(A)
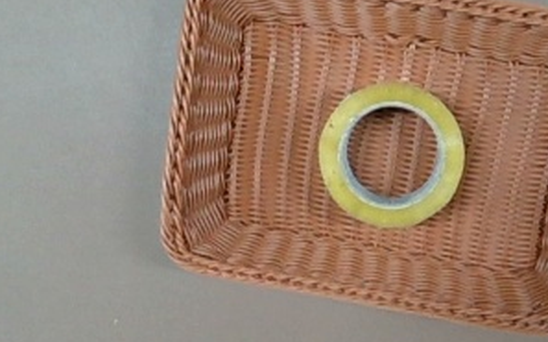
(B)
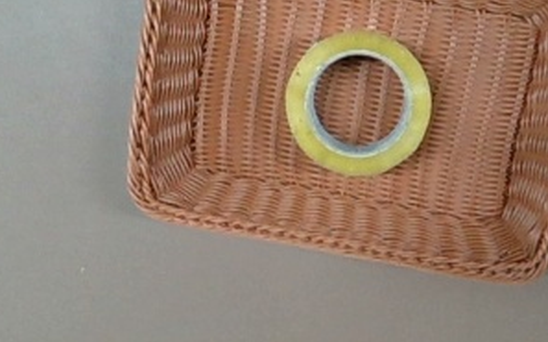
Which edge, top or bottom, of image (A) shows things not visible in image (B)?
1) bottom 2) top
2
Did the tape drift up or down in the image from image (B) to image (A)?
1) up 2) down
2
